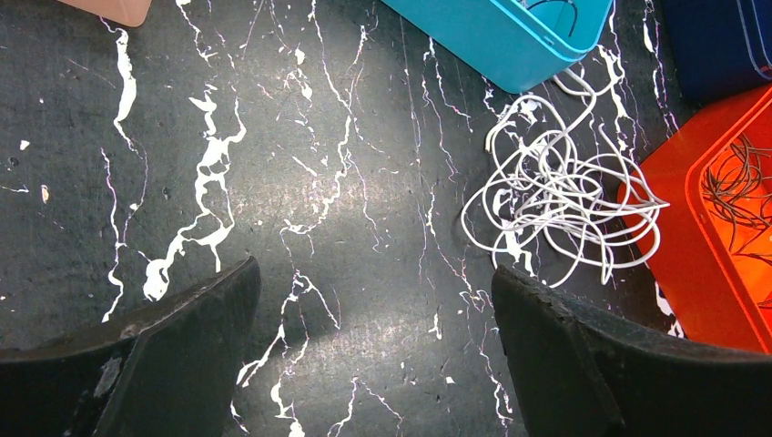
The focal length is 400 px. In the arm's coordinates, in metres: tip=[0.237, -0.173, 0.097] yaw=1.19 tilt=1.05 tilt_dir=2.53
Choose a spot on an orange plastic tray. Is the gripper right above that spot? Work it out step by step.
Orange plastic tray: at (714, 282)
Spot straight below the gripper: (321, 270)
Gap right in the picture: about 0.276 m
Gap up in the picture: about -0.009 m
Picture right, in the arm's axes = (cos(yaw), sin(yaw)) = (cos(1.19), sin(1.19)) = (0.372, 0.928)
Picture up, in the arm's axes = (-sin(yaw), cos(yaw)) = (-0.928, 0.372)
Move = gap right * picture right + gap up * picture up = 0.276 * (0.372, 0.928) + (-0.009) * (-0.928, 0.372) = (0.111, 0.253) m
Goal = tip + move = (0.237, -0.173) + (0.111, 0.253) = (0.348, 0.080) m
Length of the move = sqrt(0.111^2 + 0.253^2) = 0.276 m
Lined up (within 0.02 m)? 0.276 >= 0.02, so no
